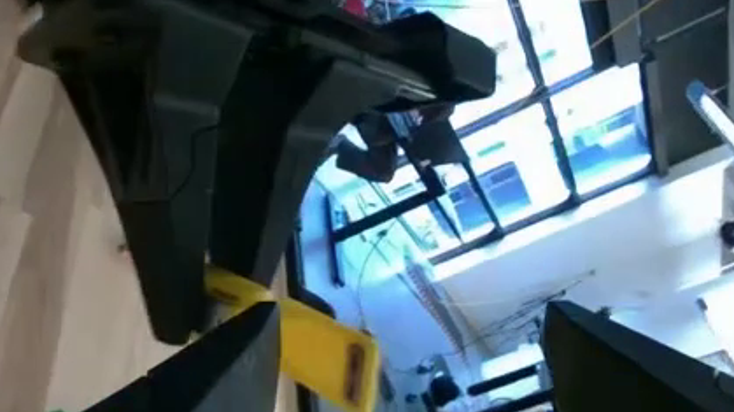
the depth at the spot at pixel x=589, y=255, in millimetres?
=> 4887 millimetres.
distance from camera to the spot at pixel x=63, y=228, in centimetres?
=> 44.3 centimetres.
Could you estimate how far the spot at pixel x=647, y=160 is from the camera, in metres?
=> I'd say 4.758 metres.
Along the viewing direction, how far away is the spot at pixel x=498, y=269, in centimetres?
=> Roughly 498.2 centimetres.
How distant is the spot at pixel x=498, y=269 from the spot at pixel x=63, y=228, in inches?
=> That's roughly 188.2 inches.
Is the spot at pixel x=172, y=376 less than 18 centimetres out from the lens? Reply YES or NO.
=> YES
